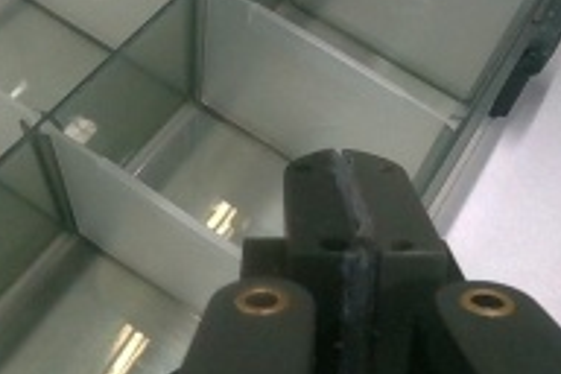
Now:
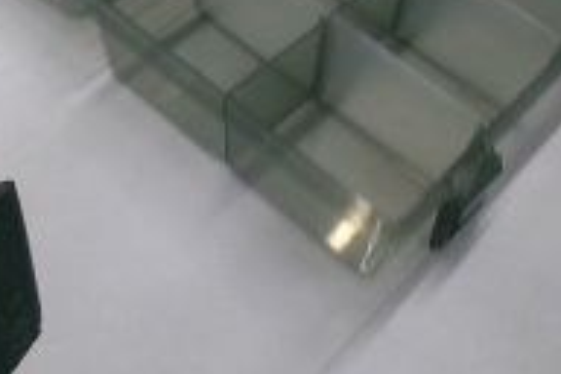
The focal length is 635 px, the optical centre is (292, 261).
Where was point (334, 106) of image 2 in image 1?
[103, 241]
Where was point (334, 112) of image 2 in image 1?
[107, 247]
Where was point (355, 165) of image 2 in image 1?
[145, 337]
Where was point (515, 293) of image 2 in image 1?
out of view
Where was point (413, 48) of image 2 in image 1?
[229, 118]
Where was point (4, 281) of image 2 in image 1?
on the gripper
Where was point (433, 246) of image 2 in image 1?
out of view
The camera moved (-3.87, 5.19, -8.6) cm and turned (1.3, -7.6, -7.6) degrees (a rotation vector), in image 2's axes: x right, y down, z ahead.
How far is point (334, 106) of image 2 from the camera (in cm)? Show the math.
In image 1: (103, 241)
Lens distortion: small
Without the rotation = (103, 241) rotated by (-1.3, 7.6, 7.6) degrees = (195, 237)
Shift in x = 195 - 334 = -139 px
Pixels from centre = 195 - 292 = -97 px
Depth = (focal length × move right - pixels from centre × move ahead) / shift = (635 × (-3.87) - (-97) × (-8.6)) / (-139) = (-2457.45 - 834.2) / (-139) = -3291.65 / (-139) = 23.7 cm
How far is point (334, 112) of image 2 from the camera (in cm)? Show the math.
In image 1: (107, 247)
Lens distortion: small
Without the rotation = (107, 247) rotated by (-1.3, 7.6, 7.6) degrees = (198, 243)
Shift in x = 198 - 334 = -136 px
Pixels from centre = 198 - 292 = -94 px
Depth = (focal length × move right - pixels from centre × move ahead) / shift = (635 × (-3.87) - (-94) × (-8.6)) / (-136) = (-2457.45 - 808.4) / (-136) = -3265.85 / (-136) = 24.0 cm
